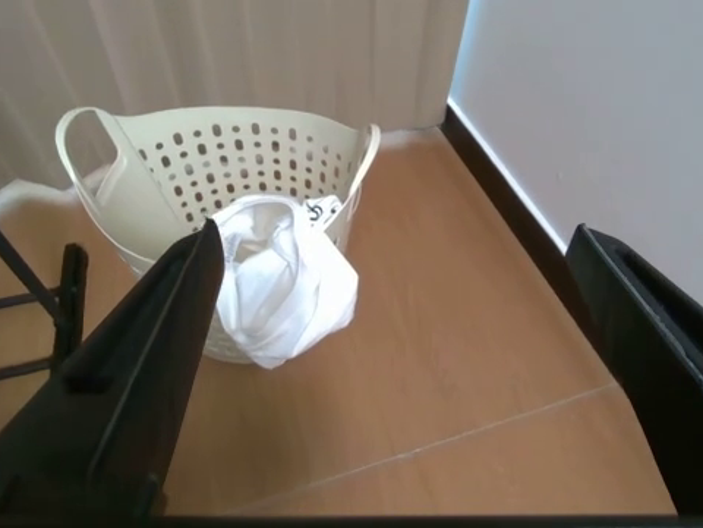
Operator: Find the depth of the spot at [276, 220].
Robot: 61.5 cm.
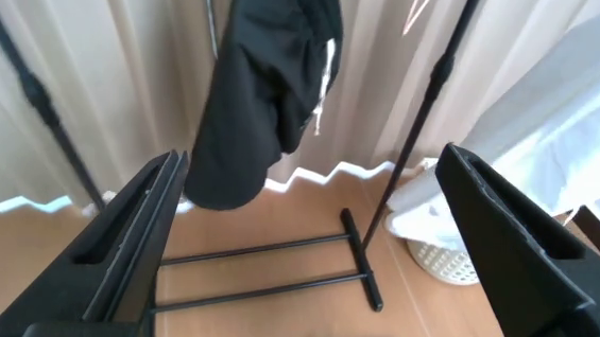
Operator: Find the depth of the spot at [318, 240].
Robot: 137.9 cm.
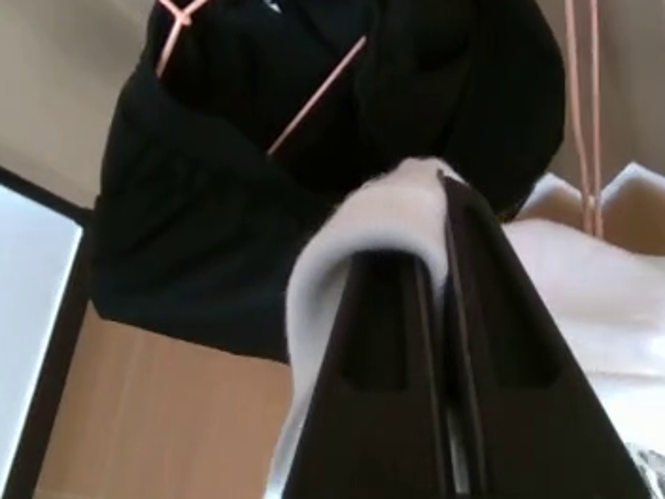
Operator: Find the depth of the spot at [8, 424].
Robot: 178.1 cm.
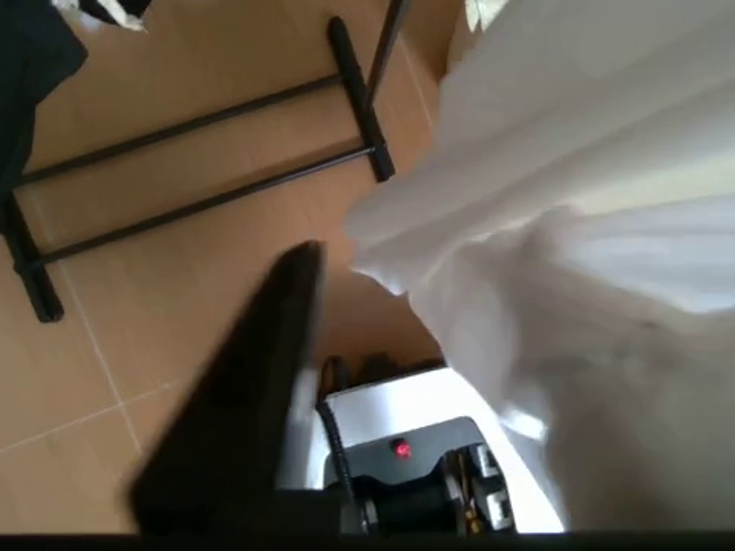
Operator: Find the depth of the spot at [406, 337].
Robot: 114.0 cm.
